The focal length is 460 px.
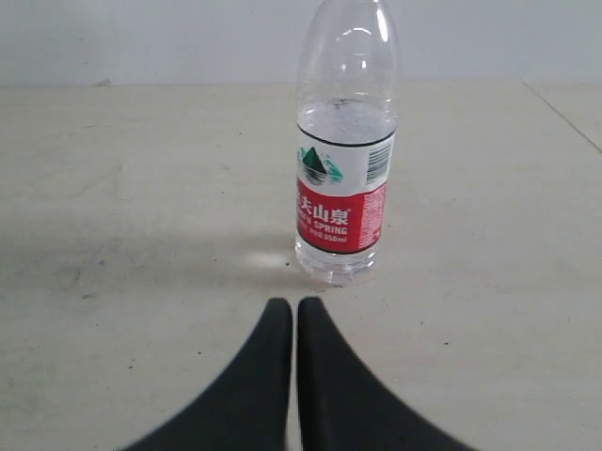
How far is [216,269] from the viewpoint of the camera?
37.0 cm

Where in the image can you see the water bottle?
(343, 179)

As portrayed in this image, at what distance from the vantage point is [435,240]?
398 millimetres

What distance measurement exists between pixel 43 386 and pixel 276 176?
271 mm

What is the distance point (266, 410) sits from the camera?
0.069 m

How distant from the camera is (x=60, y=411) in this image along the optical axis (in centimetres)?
27.5

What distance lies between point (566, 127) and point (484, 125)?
0.316 feet

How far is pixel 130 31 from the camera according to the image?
61.3 centimetres

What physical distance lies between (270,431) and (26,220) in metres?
0.427

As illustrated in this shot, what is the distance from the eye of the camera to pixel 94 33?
61.1 cm

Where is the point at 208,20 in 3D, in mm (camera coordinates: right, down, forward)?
(-119, -244, 610)

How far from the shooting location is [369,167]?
28.7 centimetres

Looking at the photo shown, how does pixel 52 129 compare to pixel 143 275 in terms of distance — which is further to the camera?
pixel 52 129

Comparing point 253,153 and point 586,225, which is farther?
point 253,153

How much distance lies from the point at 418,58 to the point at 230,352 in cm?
50.9

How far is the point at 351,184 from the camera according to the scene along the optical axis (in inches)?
11.50

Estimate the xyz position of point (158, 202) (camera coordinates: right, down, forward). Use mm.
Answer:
(-133, -4, 439)

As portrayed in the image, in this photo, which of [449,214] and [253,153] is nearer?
[449,214]
